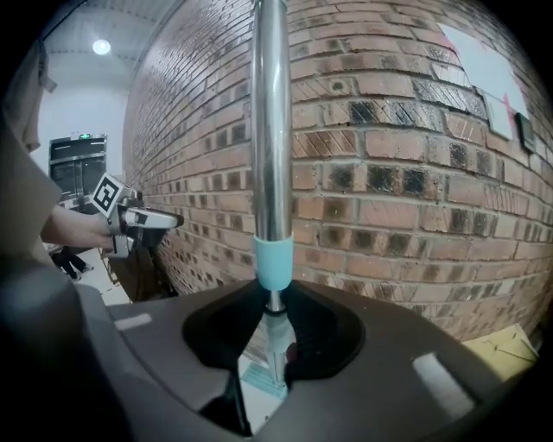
From the lens, the teal collar at <270, 263> is about 8.2 cm away.
From the lens, the mop at <270, 129> is about 6.0 cm away.
From the lens, the surface at <248, 262> is about 39.2 cm away.
From the lens, the surface at <324, 149> is about 22.4 cm away.
From the lens, the surface at <228, 295> is about 6.8 cm away.
From the lens, the surface at <232, 277> is about 45.5 cm away.
For the surface at <361, 191> versus the surface at <324, 201>, the deeper object is the surface at <324, 201>.
The estimated distance from the mop at <270, 129> to the teal collar at <270, 263> is 7.8 cm.
